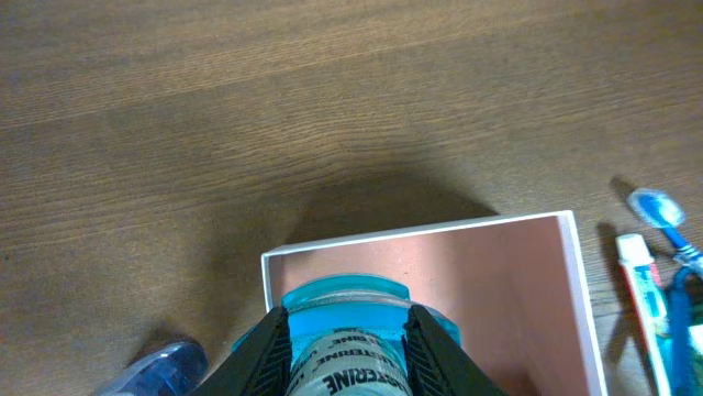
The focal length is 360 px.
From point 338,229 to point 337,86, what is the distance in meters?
0.13

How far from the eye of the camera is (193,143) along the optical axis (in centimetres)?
30.6

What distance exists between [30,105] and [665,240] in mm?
568

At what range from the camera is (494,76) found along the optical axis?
32.3cm

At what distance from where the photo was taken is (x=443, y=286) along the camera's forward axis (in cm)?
30.4

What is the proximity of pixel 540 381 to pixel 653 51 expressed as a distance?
1.036 feet

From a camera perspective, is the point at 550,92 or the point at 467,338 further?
the point at 550,92

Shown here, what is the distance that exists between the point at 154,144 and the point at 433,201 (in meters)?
0.25

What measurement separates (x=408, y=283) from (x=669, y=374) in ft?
0.73

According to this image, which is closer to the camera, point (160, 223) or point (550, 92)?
point (160, 223)

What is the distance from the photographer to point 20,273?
0.29m

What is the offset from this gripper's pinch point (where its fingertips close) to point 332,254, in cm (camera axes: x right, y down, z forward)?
(-1.6, 1.4, 20.8)

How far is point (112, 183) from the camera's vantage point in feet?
0.99

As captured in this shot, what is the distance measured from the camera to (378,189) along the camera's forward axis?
12.18 inches

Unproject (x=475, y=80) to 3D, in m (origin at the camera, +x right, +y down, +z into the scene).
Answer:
(0.111, -0.106, 0.322)

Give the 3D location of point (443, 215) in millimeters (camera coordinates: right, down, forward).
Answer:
(79, 14, 310)

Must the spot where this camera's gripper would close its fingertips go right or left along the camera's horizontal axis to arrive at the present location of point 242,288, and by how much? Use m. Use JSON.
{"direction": "left", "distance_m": 0.091}

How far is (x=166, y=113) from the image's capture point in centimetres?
30.8

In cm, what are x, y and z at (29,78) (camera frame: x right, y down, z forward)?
(-28.1, -10.4, 30.7)

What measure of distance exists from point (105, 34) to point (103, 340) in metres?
0.26

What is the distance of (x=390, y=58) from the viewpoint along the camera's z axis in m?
0.32

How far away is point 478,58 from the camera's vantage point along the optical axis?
1.063 ft

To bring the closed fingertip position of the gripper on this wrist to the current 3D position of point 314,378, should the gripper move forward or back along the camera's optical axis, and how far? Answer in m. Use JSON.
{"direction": "back", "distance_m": 0.020}

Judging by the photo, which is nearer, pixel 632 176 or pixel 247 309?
pixel 247 309

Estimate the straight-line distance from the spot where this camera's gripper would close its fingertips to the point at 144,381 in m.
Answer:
0.21
